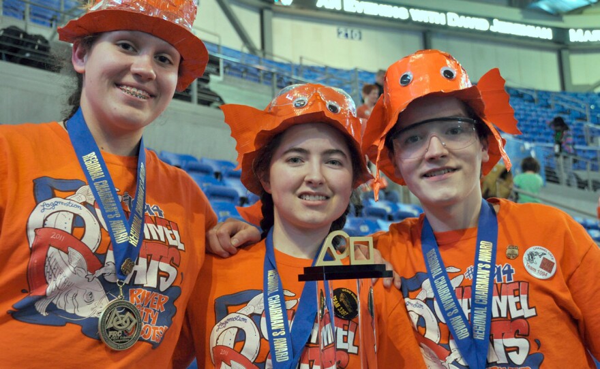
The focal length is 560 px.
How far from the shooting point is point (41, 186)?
4.46 ft

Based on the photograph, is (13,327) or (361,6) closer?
(13,327)

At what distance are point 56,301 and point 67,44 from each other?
0.91 m

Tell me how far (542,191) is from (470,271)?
9.04 meters

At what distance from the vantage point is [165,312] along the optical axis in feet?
4.89

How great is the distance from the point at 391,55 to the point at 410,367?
1383 centimetres

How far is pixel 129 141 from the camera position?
163cm

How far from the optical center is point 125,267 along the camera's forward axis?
141 centimetres

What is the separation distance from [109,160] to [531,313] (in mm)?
1238

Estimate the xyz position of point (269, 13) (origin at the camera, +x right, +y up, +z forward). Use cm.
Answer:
(-70, 391, 1276)

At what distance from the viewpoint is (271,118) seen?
70.2 inches

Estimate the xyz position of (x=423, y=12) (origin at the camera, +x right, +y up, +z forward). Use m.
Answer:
(3.31, 4.63, 14.97)

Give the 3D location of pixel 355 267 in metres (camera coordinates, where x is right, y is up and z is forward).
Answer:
(0.13, -0.19, 1.26)

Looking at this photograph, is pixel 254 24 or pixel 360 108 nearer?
pixel 360 108

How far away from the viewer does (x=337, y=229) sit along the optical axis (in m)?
1.94

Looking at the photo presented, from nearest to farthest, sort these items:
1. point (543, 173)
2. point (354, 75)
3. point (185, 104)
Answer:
point (185, 104), point (354, 75), point (543, 173)

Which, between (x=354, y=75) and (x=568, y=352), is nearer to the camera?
(x=568, y=352)

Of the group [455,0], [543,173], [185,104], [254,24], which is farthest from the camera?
[455,0]

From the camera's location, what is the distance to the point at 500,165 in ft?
19.1

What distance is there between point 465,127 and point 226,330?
907 millimetres

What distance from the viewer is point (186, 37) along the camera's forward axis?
1.61 meters

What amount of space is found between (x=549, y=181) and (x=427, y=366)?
1007cm

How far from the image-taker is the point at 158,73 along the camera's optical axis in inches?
61.6
